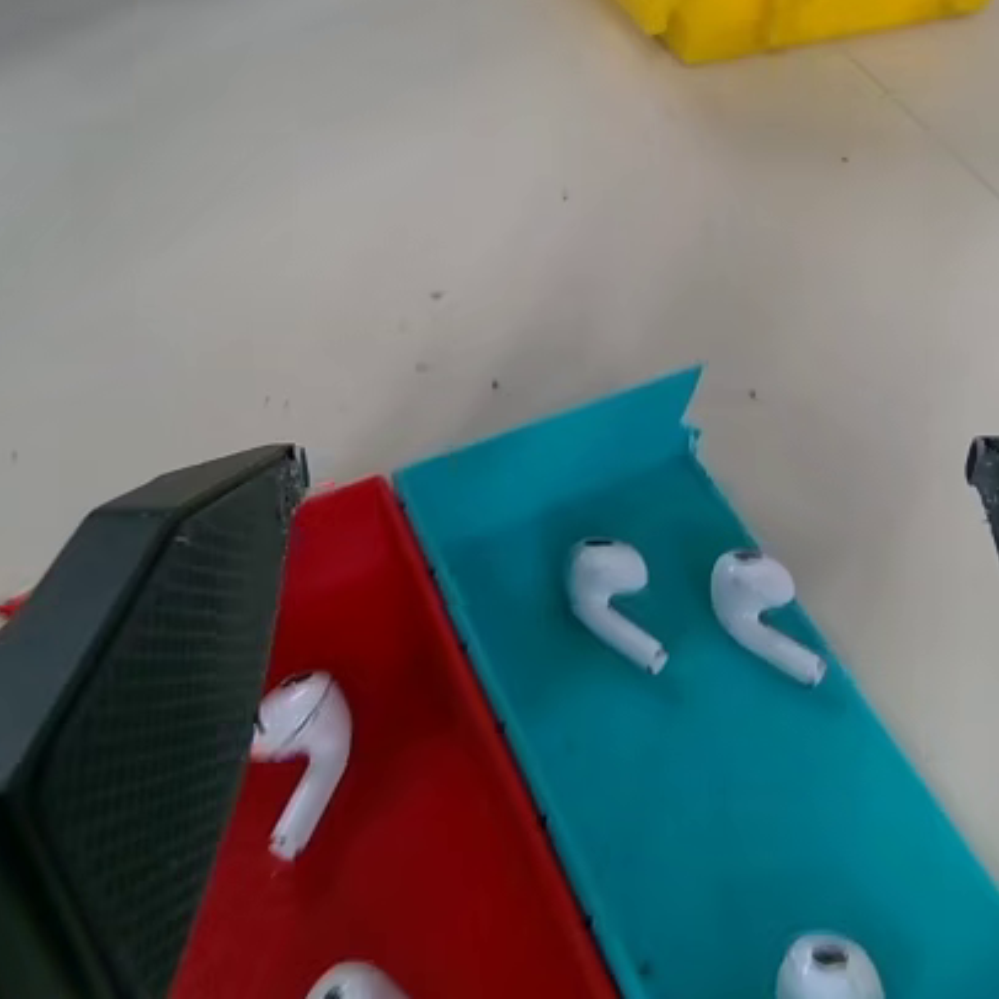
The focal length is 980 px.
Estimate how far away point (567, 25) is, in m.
0.39
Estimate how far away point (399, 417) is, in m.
0.25
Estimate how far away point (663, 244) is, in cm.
30.7
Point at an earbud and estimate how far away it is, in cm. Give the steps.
Pixel: (749, 581)
Edges: (735, 548), (784, 672)
Span in pixels = √((784 - 735)² + (672 - 548)²) = 133 px
Physical span ≈ 2.7 cm
Depth = focal length × physical span / span in pixels = 980 × 2.7 / 133 = 19.9 cm
